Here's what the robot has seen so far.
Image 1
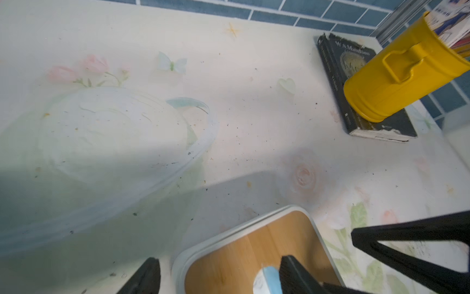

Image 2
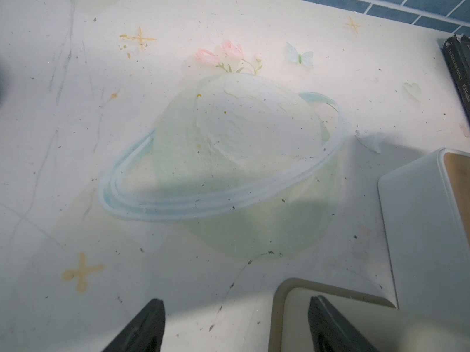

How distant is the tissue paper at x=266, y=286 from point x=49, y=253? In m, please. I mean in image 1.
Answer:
About 0.172 m.
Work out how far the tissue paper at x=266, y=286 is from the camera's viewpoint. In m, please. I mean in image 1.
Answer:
About 0.127 m from the camera.
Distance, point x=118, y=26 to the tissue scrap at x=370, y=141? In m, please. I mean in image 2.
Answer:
roughly 0.314 m
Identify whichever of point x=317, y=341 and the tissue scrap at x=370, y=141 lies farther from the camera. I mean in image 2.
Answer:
The farther one is the tissue scrap at x=370, y=141.
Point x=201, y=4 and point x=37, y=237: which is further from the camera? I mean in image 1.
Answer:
Looks like point x=201, y=4.
